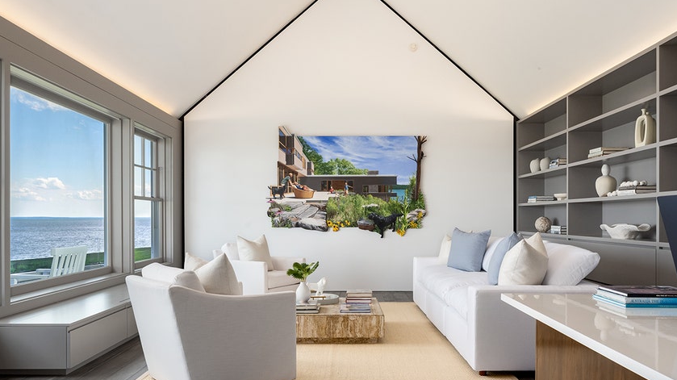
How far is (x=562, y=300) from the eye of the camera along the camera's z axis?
6.94 ft

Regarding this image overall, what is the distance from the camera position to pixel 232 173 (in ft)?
23.8

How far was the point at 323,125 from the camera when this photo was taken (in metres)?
7.23

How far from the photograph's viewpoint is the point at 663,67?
3.88m

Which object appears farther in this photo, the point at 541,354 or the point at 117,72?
the point at 117,72

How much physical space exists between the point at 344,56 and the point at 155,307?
5.01 metres

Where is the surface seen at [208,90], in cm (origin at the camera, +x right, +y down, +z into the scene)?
(-177, -135, 720)

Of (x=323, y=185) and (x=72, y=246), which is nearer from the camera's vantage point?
(x=72, y=246)

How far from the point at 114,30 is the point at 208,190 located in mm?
3028

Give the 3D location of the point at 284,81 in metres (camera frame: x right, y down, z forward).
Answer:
(-0.74, -1.48, 7.21)

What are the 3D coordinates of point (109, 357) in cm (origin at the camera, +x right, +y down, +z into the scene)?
(-173, 127, 402)

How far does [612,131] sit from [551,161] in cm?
122

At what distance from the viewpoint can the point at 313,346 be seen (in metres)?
4.32

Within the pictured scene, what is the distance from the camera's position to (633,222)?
15.7ft

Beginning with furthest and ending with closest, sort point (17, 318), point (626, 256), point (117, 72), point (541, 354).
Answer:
point (117, 72) → point (626, 256) → point (17, 318) → point (541, 354)

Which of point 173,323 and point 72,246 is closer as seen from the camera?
point 173,323

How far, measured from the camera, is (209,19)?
5522 mm

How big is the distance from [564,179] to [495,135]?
47.4 inches

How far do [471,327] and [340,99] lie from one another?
434cm

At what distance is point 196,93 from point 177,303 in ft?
15.5

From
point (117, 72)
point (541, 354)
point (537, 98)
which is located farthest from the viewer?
point (537, 98)

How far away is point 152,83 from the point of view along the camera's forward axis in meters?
5.91

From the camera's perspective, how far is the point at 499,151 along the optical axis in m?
7.24
